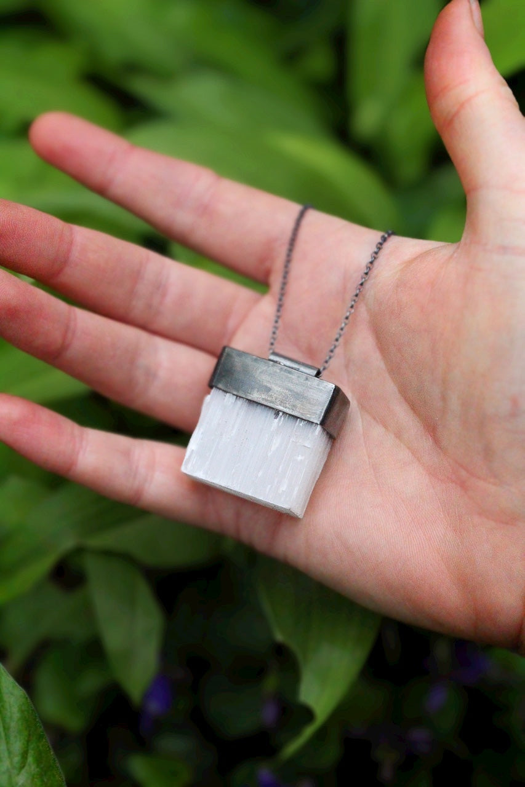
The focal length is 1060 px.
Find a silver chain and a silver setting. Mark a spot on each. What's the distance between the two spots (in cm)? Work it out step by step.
Silver chain: pixel (350, 305), depth: about 26.5 cm
Silver setting: pixel (281, 387), depth: about 25.0 cm
Difference across the image: about 2.7 cm
Depth difference = 26.5 - 25.0 = 1.5 cm
Distance = sqrt(difference across the image^2 + depth difference^2) = sqrt(2.7^2 + 1.5^2) = 3.1 cm
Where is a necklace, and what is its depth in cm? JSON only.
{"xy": [272, 415], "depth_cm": 25.2}
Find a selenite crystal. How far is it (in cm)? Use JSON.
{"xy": [256, 452], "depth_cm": 25.1}
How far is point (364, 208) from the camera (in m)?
0.309
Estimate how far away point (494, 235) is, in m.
0.233
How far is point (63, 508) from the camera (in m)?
0.291
